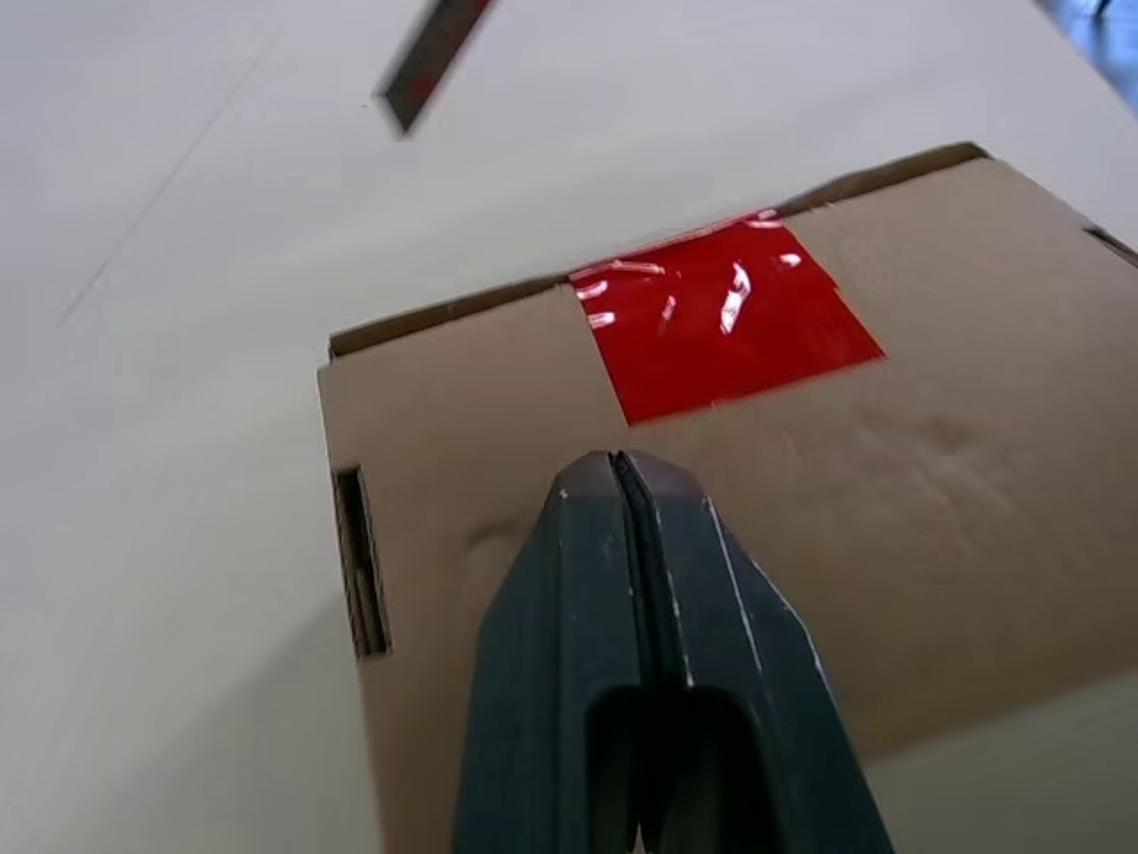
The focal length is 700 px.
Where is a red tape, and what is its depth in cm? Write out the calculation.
Position in the image: (728, 333)
Edges: (602, 356), (833, 281)
Size in pixels = √((833 - 602)² + (356 - 281)²) = 243 px
True size ≈ 4.4 cm
Distance = focal length · true size / size in pixels = 700 · 4.4 / 243 = 12.7 cm
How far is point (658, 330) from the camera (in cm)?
12.2
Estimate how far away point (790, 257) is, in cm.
12.9
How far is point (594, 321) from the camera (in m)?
0.125
